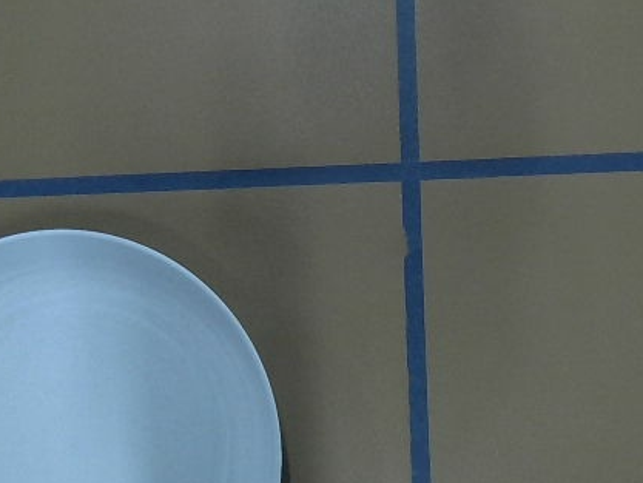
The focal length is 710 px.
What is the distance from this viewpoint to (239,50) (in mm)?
398

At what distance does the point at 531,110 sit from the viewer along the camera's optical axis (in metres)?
0.384

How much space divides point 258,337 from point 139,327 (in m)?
0.065

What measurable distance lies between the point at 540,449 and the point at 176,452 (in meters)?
0.193

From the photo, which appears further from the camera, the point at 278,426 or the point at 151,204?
the point at 151,204

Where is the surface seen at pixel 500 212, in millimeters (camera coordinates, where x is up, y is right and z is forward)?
(16, 96, 381)

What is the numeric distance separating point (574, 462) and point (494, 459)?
0.135ft

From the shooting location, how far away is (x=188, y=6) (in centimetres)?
40.2

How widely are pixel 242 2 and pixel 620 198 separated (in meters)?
0.231

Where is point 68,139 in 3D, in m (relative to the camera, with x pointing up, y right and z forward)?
(0.057, -0.142, 0.402)

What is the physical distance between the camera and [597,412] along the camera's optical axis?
0.369 metres

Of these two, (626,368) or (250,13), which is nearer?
(626,368)

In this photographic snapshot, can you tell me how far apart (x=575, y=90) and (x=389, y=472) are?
22.7 cm

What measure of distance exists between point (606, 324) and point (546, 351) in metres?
0.034

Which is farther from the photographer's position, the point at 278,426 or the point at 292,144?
the point at 292,144

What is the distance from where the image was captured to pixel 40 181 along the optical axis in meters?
0.402

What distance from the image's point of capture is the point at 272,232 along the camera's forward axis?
1.279 feet

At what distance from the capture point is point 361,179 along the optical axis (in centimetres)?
38.8

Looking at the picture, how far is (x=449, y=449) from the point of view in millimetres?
374

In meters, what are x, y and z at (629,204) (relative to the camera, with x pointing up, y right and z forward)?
(0.020, 0.163, 0.376)

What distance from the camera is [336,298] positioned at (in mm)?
384
